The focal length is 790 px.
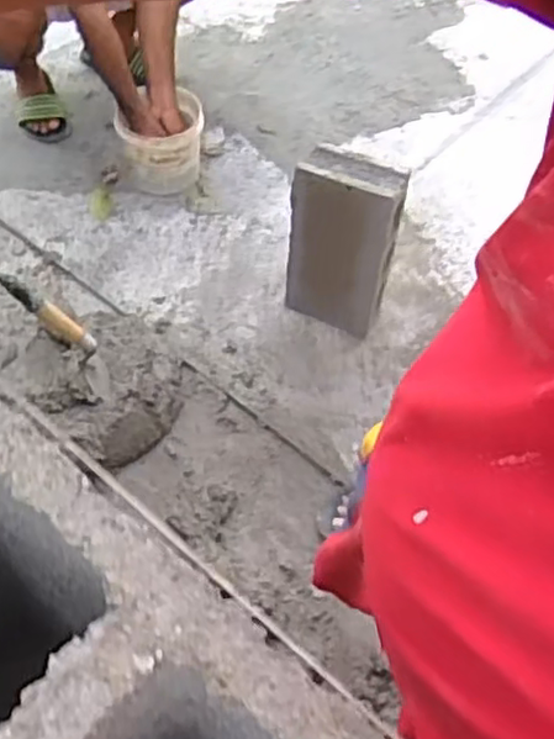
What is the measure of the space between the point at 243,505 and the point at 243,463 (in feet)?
0.283

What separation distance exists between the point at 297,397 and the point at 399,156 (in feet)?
2.663

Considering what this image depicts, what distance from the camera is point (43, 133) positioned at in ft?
6.773

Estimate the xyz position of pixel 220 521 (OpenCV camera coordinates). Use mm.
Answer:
(-100, 268, 1446)

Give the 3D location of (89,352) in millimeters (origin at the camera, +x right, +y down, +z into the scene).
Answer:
(-357, -34, 1528)

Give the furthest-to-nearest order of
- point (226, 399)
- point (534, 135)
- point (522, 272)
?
point (534, 135) > point (226, 399) > point (522, 272)

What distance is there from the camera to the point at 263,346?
169.3 centimetres

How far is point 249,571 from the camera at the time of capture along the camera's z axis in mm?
1386

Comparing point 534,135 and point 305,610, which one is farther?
point 534,135

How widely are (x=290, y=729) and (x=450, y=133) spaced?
6.797ft

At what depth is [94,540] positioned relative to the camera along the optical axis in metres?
0.240

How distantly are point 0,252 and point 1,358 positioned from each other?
30.4 cm

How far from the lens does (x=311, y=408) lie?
1.600m

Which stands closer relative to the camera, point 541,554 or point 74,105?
point 541,554

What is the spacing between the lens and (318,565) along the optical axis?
954 mm

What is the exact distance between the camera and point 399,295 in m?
1.766

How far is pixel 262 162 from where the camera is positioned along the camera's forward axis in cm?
198.9

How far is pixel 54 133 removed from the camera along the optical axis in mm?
2070

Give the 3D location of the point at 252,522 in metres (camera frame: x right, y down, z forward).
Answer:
(-0.043, 0.272, 1.455)

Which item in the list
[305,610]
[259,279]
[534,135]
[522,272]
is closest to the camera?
[522,272]

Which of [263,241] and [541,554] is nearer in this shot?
[541,554]

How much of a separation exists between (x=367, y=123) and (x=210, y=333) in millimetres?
824

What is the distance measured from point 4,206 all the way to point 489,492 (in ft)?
5.872
